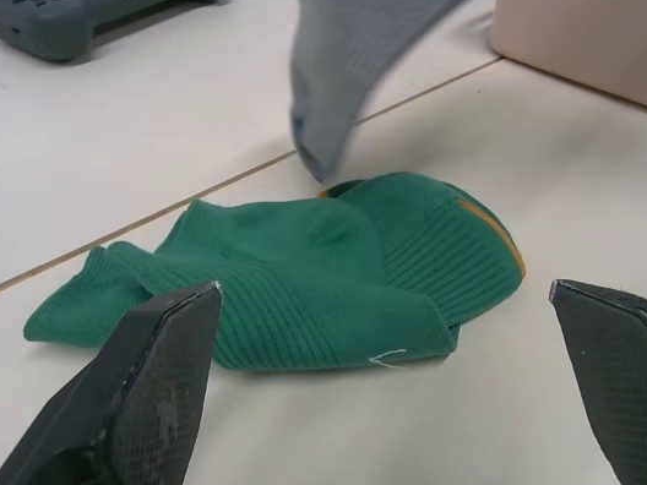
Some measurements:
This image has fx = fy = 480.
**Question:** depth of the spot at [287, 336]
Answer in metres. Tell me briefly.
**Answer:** It's roughly 0.161 meters from the lens.

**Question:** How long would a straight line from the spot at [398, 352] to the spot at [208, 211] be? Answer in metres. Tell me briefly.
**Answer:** Around 0.105 meters.

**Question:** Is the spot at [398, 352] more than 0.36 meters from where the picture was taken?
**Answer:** Nope

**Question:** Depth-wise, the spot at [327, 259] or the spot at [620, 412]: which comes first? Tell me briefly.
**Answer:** It looks like the spot at [620, 412] is nearer.

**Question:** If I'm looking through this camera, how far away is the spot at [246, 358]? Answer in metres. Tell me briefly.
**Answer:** I'd estimate 0.160 meters.

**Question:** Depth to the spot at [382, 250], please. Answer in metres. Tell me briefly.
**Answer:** Approximately 0.204 meters.

